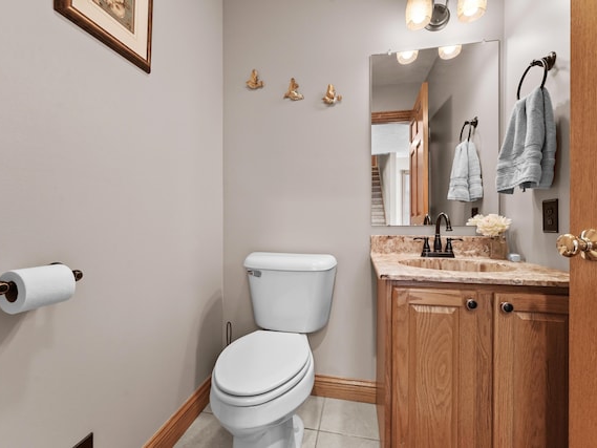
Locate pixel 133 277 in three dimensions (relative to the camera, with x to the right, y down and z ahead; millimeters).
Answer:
(-623, 203, 1073)

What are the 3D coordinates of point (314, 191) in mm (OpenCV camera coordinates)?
(93, -189, 1621)

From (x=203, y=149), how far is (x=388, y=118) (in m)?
1.04

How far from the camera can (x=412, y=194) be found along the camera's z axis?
1565 millimetres

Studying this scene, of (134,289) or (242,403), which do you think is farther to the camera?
(134,289)

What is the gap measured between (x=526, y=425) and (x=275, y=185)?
1.47 m

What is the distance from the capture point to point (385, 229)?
157 centimetres

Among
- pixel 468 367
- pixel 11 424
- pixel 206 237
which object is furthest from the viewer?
pixel 206 237

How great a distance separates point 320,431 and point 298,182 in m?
1.29

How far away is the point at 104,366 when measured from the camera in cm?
95

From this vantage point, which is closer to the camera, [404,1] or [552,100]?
[552,100]

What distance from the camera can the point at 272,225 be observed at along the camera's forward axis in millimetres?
1678

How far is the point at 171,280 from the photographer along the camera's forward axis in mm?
1286

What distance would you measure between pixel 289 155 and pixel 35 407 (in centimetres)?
141

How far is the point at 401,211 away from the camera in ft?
5.15

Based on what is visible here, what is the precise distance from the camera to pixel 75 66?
0.86 m

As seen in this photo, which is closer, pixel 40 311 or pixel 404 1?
pixel 40 311

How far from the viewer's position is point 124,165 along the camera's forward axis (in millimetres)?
1033

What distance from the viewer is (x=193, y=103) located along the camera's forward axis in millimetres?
1453

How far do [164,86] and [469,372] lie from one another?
164 centimetres

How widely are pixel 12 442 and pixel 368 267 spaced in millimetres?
1438

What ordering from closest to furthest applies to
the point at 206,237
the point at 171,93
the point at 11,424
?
the point at 11,424, the point at 171,93, the point at 206,237

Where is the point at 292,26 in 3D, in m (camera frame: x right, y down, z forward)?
(-0.03, -1.16, 1.64)
